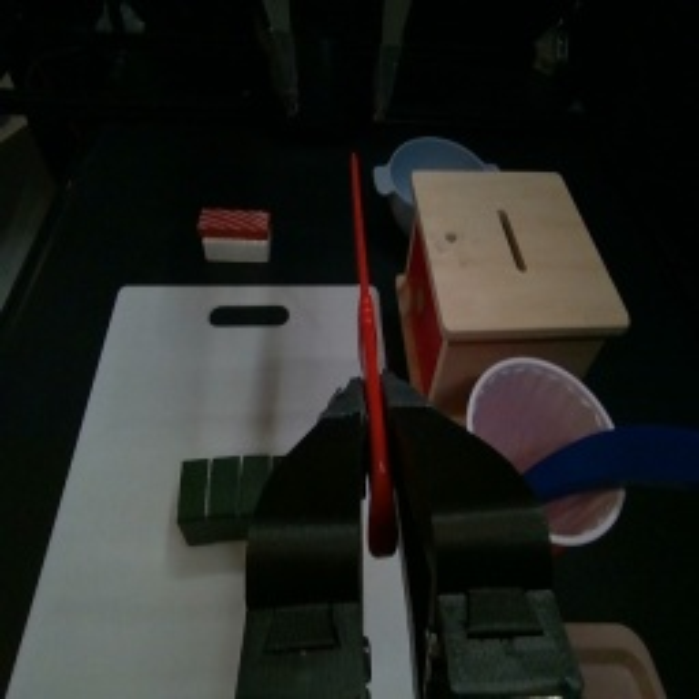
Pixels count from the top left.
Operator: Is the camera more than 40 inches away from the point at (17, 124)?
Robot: nope
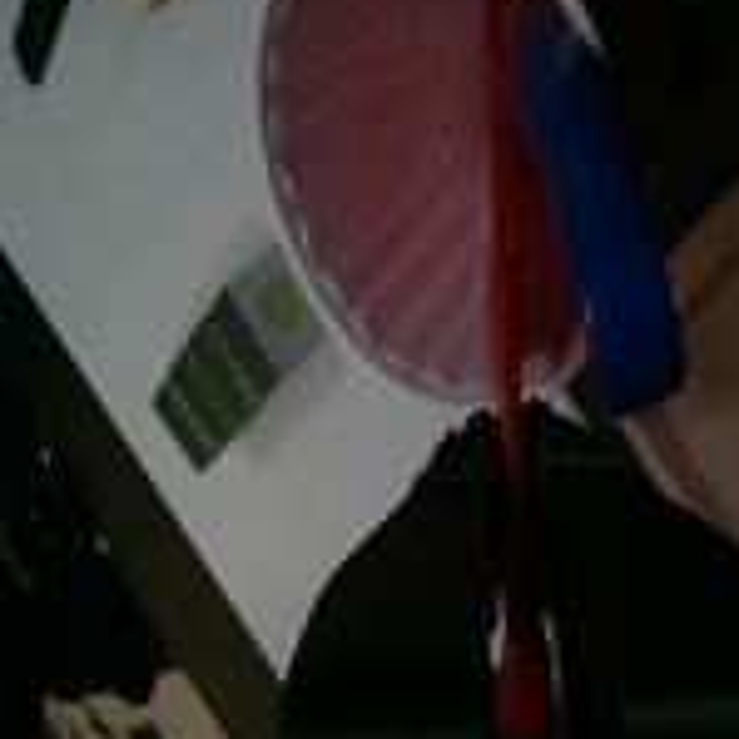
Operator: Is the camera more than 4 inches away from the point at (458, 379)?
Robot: yep
